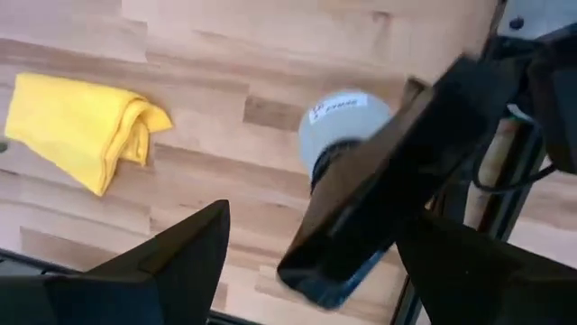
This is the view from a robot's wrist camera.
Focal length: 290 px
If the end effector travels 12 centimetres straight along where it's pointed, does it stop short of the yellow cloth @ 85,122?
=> yes
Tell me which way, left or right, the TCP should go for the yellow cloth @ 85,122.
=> left
